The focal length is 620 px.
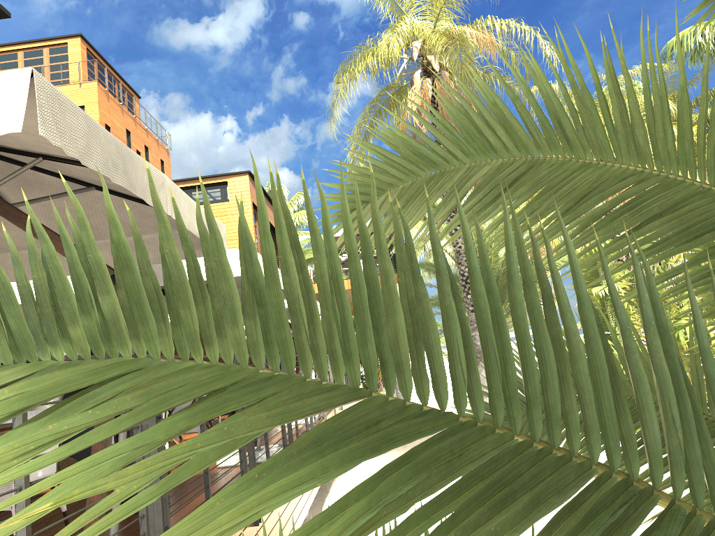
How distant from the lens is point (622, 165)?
1.32 m

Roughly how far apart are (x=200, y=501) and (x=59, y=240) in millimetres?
2295

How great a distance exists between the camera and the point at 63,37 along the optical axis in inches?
1214

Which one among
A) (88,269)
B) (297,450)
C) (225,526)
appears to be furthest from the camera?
(88,269)

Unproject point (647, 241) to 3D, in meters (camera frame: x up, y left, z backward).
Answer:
(0.03, -0.54, -1.16)

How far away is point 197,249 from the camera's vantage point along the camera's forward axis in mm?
4244

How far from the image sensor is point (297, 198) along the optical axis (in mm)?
44540

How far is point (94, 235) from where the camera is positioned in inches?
166

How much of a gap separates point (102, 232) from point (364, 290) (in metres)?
3.92

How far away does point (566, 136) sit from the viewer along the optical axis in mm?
1420

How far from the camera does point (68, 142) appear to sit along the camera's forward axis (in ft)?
6.88

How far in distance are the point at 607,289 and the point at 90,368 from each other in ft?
28.7

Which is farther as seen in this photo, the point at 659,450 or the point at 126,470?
the point at 659,450

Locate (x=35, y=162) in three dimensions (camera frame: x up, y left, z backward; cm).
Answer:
(47, 162, -313)

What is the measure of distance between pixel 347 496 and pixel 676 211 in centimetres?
99

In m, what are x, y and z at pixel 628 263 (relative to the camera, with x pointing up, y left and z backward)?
(-0.01, -0.50, -1.14)

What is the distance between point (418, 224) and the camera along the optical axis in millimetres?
47239

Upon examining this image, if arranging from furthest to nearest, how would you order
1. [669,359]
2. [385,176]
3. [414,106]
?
1. [414,106]
2. [385,176]
3. [669,359]

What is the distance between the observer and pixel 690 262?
3.52 ft

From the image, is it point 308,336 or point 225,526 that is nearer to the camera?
point 225,526

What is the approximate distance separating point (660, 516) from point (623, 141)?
1014 millimetres

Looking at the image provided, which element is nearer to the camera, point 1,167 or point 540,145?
point 540,145

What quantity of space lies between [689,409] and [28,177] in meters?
3.77
